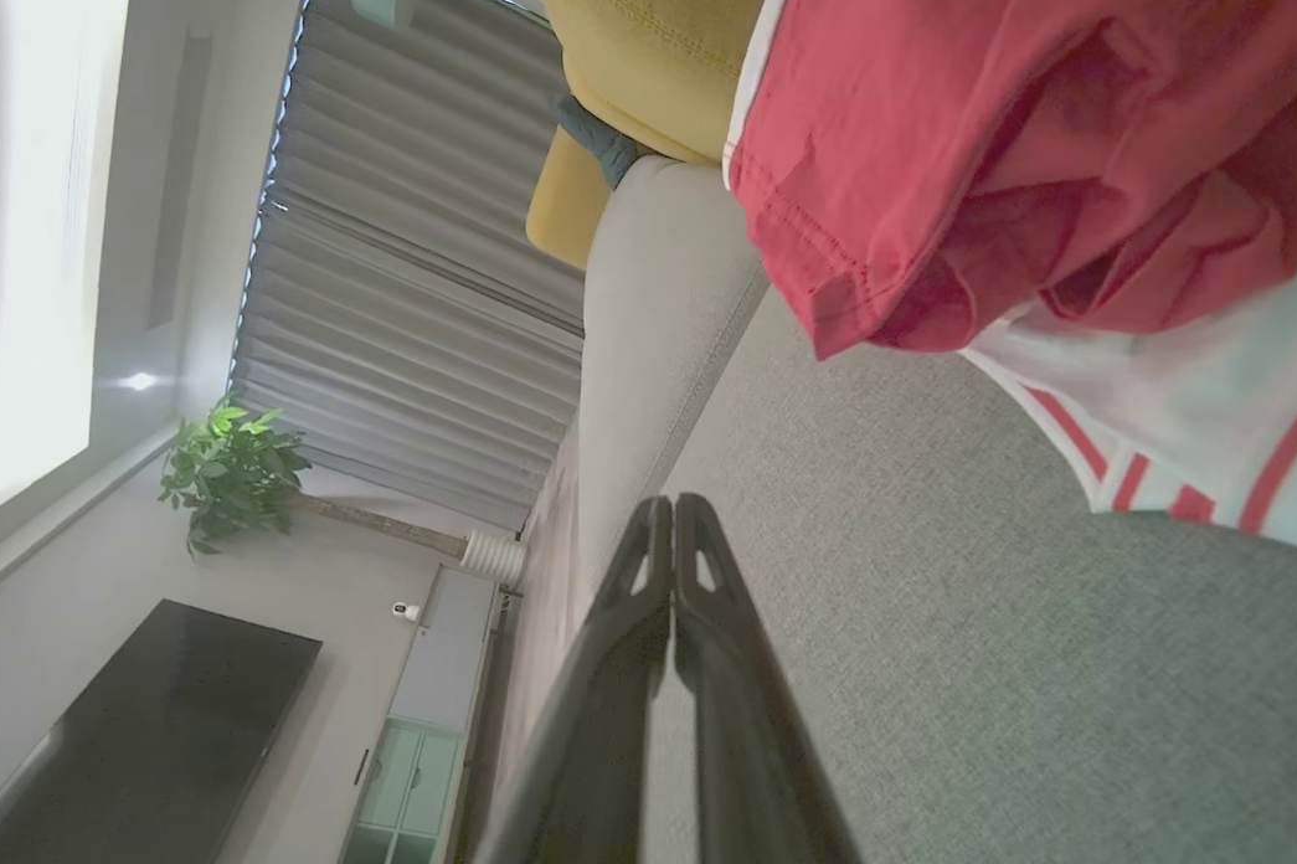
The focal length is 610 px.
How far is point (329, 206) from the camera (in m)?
3.497
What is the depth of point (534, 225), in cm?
283.7
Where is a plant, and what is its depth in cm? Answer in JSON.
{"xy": [233, 464], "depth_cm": 327.0}
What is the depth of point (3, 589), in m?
2.501
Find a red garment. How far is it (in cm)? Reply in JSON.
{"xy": [1094, 139], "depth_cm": 11.3}
